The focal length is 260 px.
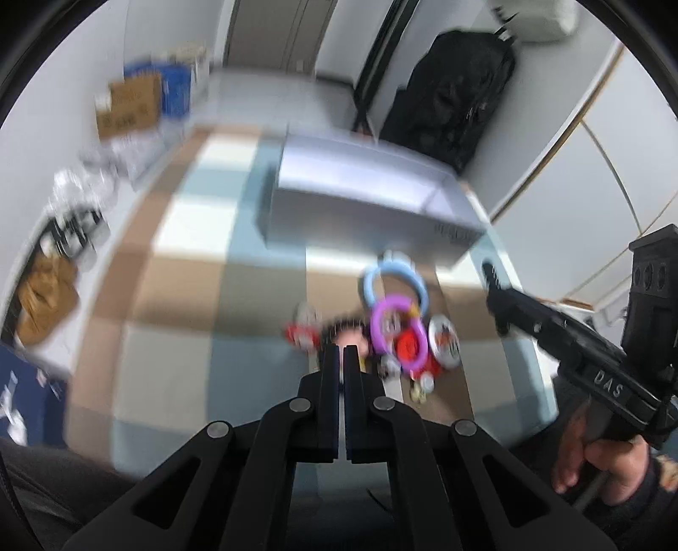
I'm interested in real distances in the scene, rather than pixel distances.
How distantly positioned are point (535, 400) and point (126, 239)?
17.04 inches

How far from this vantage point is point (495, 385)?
203mm

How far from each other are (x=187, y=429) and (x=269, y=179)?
0.244 m

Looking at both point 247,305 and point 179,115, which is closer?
point 247,305

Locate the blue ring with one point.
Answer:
(396, 276)

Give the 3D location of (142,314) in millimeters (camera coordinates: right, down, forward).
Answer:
(-139, 18, 147)

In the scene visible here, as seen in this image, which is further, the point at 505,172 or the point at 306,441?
the point at 505,172

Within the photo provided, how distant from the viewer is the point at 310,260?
0.712 ft

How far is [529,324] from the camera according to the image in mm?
125

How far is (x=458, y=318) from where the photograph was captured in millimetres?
232

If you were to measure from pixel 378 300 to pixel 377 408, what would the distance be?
0.145 m

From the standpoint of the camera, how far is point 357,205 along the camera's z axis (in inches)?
6.65

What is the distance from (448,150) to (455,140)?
0.029 m

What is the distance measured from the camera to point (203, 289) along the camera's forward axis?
173mm

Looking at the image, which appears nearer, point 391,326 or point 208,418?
point 208,418

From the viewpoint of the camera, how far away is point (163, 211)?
0.194 metres

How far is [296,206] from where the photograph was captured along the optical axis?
0.167 m

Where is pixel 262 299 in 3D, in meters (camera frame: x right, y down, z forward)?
(-0.055, 0.007, 0.185)
